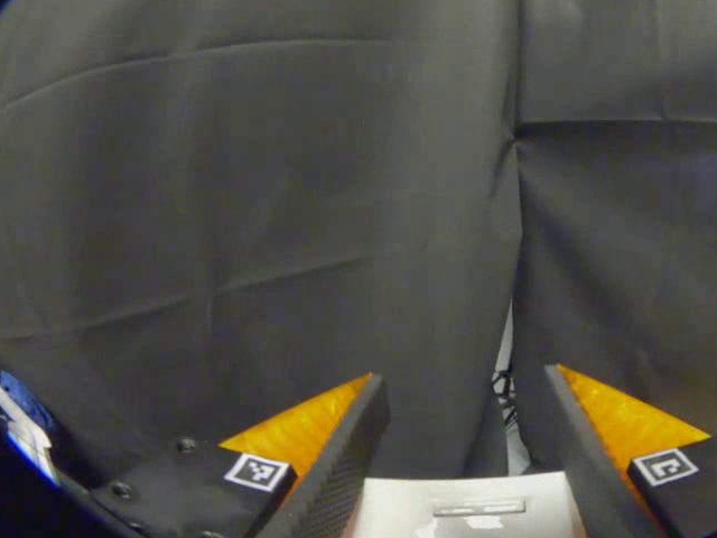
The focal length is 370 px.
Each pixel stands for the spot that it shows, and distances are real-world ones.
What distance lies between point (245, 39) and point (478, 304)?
0.625m

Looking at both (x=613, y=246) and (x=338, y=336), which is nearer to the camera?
(x=613, y=246)

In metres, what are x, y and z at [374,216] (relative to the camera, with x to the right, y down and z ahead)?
(0.024, -0.089, 0.535)

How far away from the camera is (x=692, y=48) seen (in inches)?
8.03

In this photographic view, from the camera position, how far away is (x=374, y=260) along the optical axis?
55.8 cm

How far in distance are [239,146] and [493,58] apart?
1.407 ft

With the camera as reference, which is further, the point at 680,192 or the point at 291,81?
the point at 291,81

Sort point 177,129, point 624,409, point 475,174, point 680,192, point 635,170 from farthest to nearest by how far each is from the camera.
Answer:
point 475,174 > point 177,129 > point 635,170 > point 680,192 > point 624,409

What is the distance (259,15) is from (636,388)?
3.009 feet

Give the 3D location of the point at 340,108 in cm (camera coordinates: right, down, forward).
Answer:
(-3.9, -25.6, 46.6)

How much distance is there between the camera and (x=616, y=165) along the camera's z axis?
0.389 meters

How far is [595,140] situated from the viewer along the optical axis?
16.04 inches

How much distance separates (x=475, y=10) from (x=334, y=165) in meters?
0.381

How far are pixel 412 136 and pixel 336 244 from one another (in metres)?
0.218

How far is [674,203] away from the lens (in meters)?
0.321

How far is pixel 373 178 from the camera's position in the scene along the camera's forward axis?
0.513 m

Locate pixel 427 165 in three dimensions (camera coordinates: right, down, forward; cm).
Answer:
(10.1, -18.0, 51.7)

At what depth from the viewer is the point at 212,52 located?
0.394 meters

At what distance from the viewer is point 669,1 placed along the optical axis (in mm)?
193

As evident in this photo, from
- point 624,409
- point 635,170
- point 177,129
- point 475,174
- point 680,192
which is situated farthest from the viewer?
point 475,174

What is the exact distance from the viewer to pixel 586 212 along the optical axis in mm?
463

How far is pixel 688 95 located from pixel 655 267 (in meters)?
0.282
